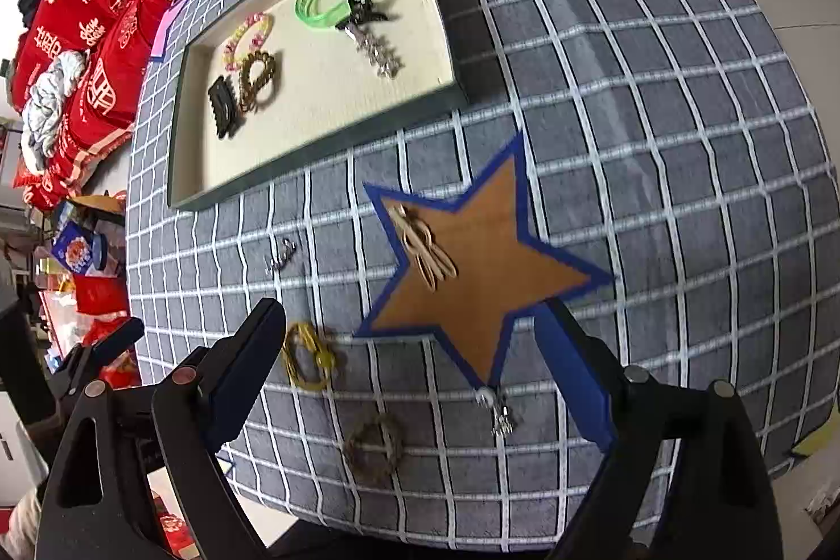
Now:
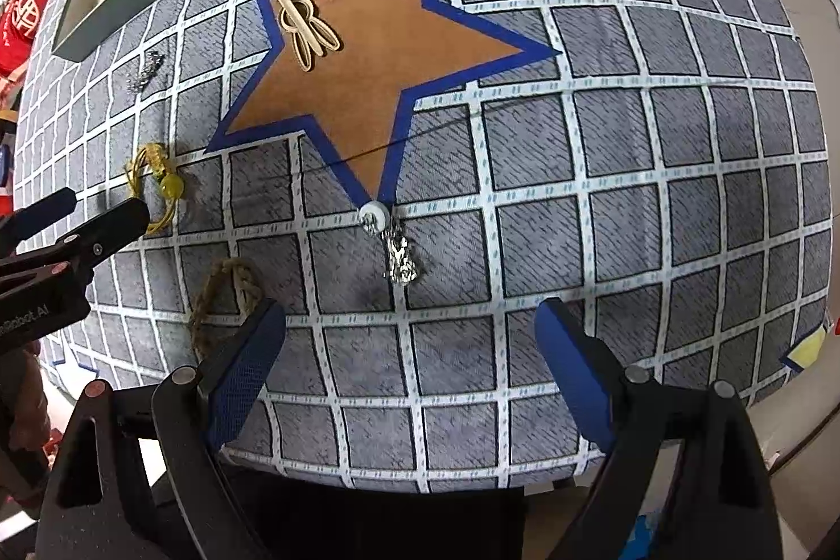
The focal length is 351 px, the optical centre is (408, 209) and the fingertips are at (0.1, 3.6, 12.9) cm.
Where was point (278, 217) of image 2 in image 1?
[417, 390]
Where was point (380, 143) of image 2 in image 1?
[490, 348]
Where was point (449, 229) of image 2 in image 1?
[534, 402]
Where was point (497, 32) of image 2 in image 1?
[574, 262]
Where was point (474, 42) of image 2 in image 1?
[557, 273]
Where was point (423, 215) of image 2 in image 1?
[518, 393]
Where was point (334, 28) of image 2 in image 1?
[450, 256]
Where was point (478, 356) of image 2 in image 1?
[548, 472]
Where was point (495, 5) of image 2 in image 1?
[572, 235]
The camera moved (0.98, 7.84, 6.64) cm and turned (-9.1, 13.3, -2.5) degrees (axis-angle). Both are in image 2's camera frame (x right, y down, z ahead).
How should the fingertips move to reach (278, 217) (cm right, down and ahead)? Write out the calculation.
Match in image 1: (417, 390)
Lens distortion: too large to triangulate
Depth by eye ~ 14.9 cm
Right of the camera ~ -5.8 cm
Down from the camera ~ 0.4 cm
From the fingertips = (right, down, depth) - fingertips = (-5.8, 0.4, 14.9) - (0.1, 3.6, 12.9) = (-5.9, -3.2, 2.0) cm
Would the fingertips close on that exact spot? no
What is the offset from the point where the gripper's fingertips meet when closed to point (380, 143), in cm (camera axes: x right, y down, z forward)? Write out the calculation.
Match in image 1: (490, 348)
Lens distortion: too large to triangulate
Depth by eye ~ 14.1 cm
Right of the camera = (x - centre x) * depth / focal length = (380 - 408) * 14.1 / 351 = -1.1 cm
Down from the camera = (y - centre y) * depth / focal length = (143 - 209) * 14.1 / 351 = -2.7 cm
From the fingertips = (right, down, depth) - fingertips = (-1.1, -2.7, 14.1) - (0.1, 3.6, 12.9) = (-1.2, -6.3, 1.2) cm
Would the fingertips close on that exact spot? no
